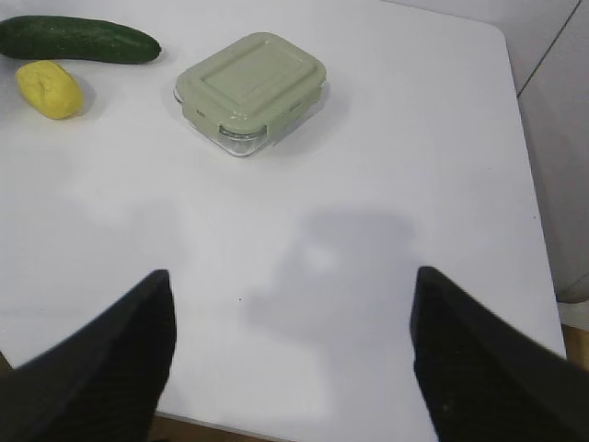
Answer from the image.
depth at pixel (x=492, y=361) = 0.077 m
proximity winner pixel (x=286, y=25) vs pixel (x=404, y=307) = pixel (x=404, y=307)
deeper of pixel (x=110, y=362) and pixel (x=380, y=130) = pixel (x=380, y=130)
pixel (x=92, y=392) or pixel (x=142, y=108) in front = pixel (x=92, y=392)
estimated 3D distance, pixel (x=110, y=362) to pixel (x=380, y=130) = 0.450 m
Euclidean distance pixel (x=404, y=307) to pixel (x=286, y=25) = 0.399 m
